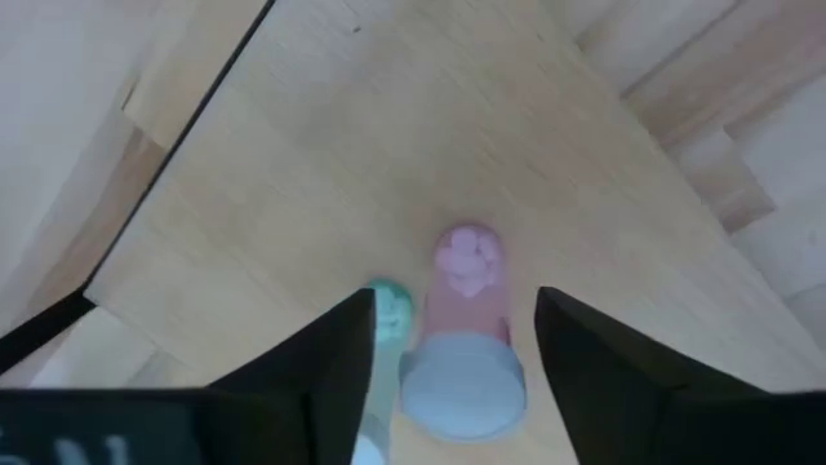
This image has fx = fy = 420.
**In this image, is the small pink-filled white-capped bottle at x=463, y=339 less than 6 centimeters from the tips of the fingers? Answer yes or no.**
yes

